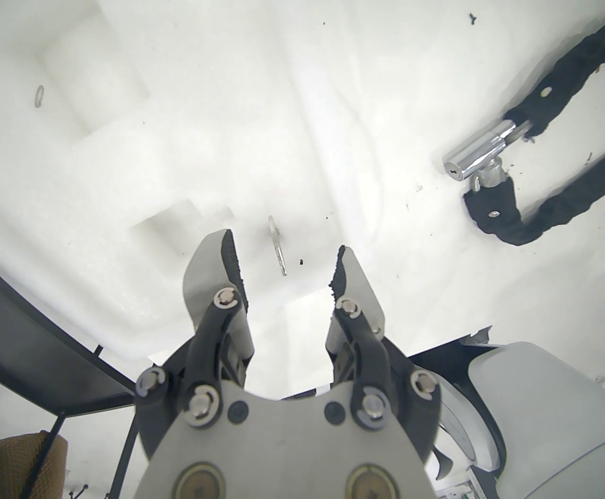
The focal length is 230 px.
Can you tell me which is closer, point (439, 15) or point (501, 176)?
point (439, 15)

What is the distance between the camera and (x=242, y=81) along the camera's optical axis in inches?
3.66

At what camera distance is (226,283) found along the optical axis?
0.098m

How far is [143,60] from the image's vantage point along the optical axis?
0.085 meters

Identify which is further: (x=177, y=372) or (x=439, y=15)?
(x=439, y=15)

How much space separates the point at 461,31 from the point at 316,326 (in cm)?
25.4

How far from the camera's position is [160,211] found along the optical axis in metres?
0.120

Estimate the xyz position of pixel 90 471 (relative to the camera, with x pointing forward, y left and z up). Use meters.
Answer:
(1.862, 1.896, -2.077)

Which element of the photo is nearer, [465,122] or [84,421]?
[465,122]

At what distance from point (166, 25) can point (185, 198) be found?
0.072 m

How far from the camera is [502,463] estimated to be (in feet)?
1.002

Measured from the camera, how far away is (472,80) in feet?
0.446

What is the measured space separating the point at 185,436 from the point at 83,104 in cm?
13.0

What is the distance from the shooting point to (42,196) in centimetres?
10.2

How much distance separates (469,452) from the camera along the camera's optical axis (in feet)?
1.223

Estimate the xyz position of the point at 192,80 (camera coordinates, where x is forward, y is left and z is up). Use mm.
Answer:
(90, 41, 72)

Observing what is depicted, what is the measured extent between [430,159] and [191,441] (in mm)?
203
